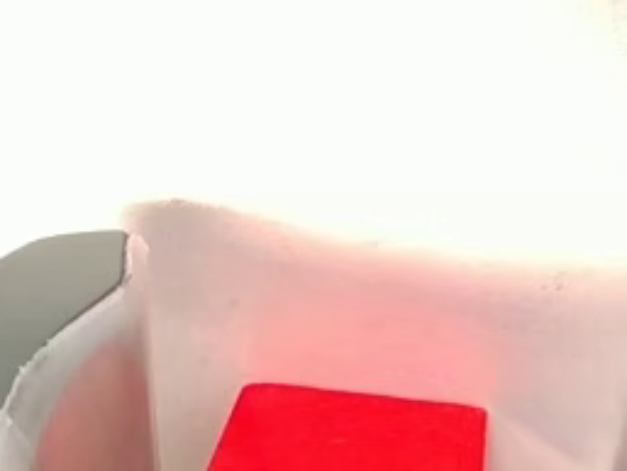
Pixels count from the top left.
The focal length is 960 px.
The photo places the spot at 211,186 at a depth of 14.7cm.
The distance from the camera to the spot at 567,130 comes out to 13.4cm.
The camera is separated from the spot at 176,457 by 17.3cm.
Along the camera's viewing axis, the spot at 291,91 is 13.8cm out.
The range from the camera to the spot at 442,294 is 14.8cm.
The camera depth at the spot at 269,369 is 16.0cm.
